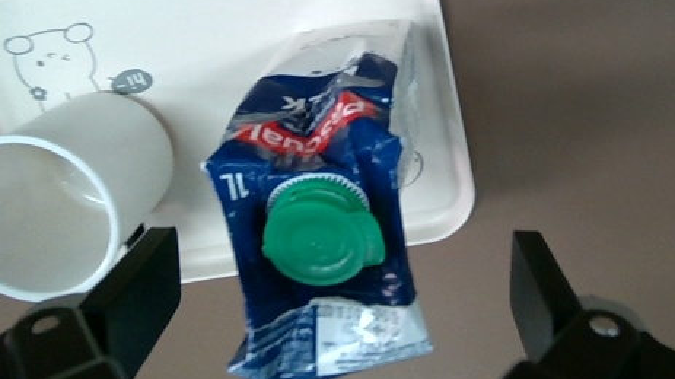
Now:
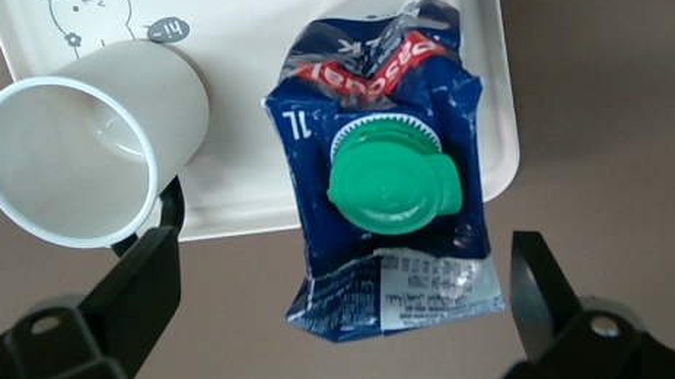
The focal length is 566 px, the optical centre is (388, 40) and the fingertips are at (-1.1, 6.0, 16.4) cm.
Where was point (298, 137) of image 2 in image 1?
[235, 198]
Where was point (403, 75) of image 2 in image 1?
[333, 135]
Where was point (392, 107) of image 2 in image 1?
[321, 166]
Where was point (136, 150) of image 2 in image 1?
[100, 201]
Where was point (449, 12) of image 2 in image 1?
[386, 67]
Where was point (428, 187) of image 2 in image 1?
[354, 241]
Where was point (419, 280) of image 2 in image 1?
[352, 327]
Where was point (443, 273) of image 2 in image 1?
[374, 319]
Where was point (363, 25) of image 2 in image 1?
[308, 81]
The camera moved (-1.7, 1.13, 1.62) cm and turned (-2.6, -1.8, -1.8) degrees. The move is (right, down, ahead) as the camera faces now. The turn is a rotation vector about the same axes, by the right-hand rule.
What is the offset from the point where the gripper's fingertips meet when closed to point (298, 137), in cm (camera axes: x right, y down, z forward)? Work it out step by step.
Same point in image 1: (235, 198)
Lens distortion: small
Without the rotation = (235, 198) rotated by (2.6, 1.8, 1.8) degrees = (251, 165)
Disparity in x = 251 - 298 = -47 px
Pixels from centre = 251 - 388 = -137 px
Depth = (focal length · move right - pixels from centre · move ahead) / disparity = (566 · (-1.7) - (-137) · 1.62) / (-47) = (-962.2 - (-221.94)) / (-47) = -740.26 / (-47) = 15.8 cm
Right of the camera = (x - centre x) · depth / focal length = (298 - 388) · 15.8 / 566 = -2.5 cm
Down from the camera = (y - centre y) · depth / focal length = (137 - 40) · 15.8 / 566 = 2.7 cm
Offset = (right, down, depth) - fingertips = (-2.5, 2.7, 15.8) - (-1.1, 6.0, 16.4) = (-1.4, -3.3, -0.6) cm
Would the fingertips close on that exact spot? no
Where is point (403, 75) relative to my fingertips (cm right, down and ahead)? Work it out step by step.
Same point in image 1: (333, 135)
Lens distortion: small
Without the rotation = (333, 135) rotated by (2.6, 1.8, 1.8) degrees = (349, 107)
Disparity in x = 349 - 403 = -54 px
Pixels from centre = 349 - 388 = -39 px
Depth = (focal length · move right - pixels from centre · move ahead) / disparity = (566 · (-1.7) - (-39) · 1.62) / (-54) = (-962.2 - (-63.18)) / (-54) = -899.02 / (-54) = 16.6 cm
Right of the camera = (x - centre x) · depth / focal length = (403 - 388) · 16.6 / 566 = 0.4 cm
Down from the camera = (y - centre y) · depth / focal length = (75 - 40) · 16.6 / 566 = 1.0 cm
Offset = (right, down, depth) - fingertips = (0.4, 1.0, 16.6) - (-1.1, 6.0, 16.4) = (1.5, -5.0, 0.2) cm
Would the fingertips close on that exact spot? no
